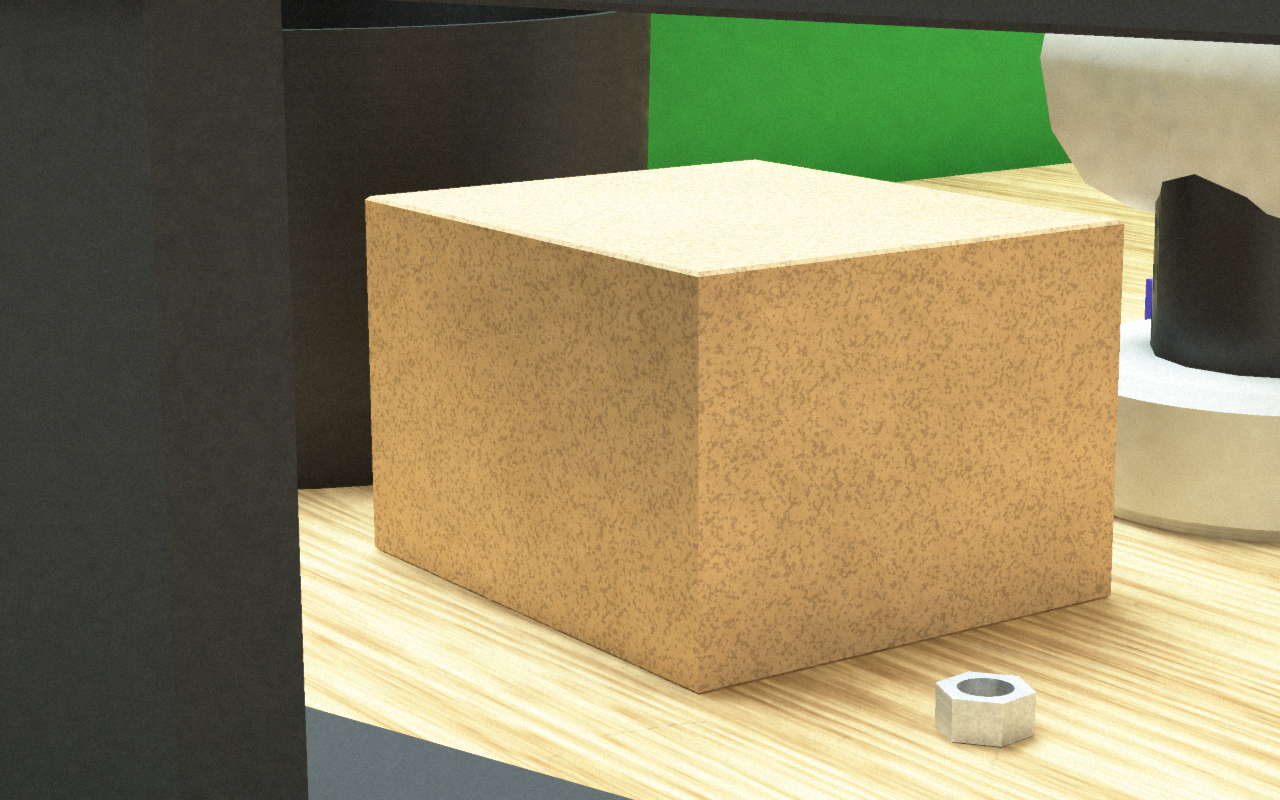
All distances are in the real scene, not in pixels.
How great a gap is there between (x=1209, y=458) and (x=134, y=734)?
307mm

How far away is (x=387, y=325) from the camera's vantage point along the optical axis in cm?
57.3

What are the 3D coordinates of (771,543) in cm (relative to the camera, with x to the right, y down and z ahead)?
(2.5, 2.8, 49.5)

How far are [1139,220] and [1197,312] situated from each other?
479 mm

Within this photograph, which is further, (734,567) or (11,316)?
(734,567)

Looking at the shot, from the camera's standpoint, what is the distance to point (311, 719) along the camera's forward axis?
1.476ft

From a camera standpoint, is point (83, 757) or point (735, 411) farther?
point (735, 411)

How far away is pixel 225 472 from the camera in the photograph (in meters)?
0.36

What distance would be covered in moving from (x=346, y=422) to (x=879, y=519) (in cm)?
18.3

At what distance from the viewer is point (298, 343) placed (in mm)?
638

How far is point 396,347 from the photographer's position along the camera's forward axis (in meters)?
0.57

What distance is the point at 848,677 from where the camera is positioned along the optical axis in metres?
0.50

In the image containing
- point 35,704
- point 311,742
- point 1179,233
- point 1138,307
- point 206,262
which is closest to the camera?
point 206,262

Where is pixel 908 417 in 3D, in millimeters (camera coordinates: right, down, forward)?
(53, 3, 509)

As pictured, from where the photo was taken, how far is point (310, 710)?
1.491ft

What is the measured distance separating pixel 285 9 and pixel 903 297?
36.4 cm

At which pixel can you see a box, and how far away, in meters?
(745, 409), 0.485 meters

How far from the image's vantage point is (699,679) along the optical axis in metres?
0.49
